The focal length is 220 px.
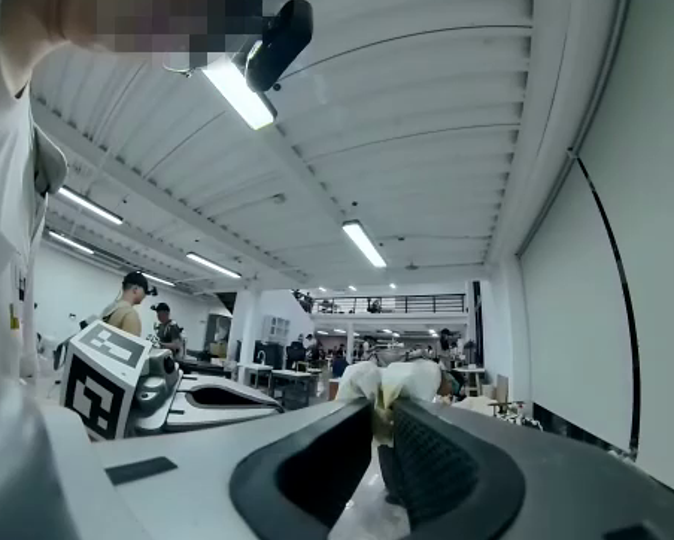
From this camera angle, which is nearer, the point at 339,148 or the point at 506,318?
the point at 339,148

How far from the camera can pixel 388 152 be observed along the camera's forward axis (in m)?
1.785

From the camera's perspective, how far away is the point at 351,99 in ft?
4.540

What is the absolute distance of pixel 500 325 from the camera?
8.623 ft

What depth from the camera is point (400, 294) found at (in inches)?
175.17

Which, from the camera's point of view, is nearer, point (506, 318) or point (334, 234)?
point (506, 318)

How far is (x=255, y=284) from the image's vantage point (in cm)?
489.4

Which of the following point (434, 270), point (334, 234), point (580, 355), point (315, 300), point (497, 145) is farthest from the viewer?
point (315, 300)

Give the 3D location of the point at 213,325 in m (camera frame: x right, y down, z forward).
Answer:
(-3.098, 1.331, 5.360)

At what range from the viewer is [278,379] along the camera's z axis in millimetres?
4575

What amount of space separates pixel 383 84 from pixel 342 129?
484mm

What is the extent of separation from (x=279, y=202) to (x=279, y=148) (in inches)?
35.66

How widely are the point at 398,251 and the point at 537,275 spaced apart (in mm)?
2053

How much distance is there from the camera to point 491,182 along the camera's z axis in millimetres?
1805

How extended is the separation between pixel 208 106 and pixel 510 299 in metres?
3.617

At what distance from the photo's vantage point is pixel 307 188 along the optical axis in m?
2.162

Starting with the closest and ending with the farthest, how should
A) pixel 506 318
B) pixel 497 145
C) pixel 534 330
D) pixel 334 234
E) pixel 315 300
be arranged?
pixel 497 145
pixel 534 330
pixel 506 318
pixel 334 234
pixel 315 300

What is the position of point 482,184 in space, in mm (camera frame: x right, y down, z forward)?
(1387, -879, 1855)

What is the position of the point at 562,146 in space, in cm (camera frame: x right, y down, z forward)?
(146.4, -89.3, 95.5)

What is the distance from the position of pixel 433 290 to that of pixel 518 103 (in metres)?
3.716

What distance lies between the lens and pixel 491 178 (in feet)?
5.755

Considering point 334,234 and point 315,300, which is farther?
point 315,300

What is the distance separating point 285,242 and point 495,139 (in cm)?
310.8
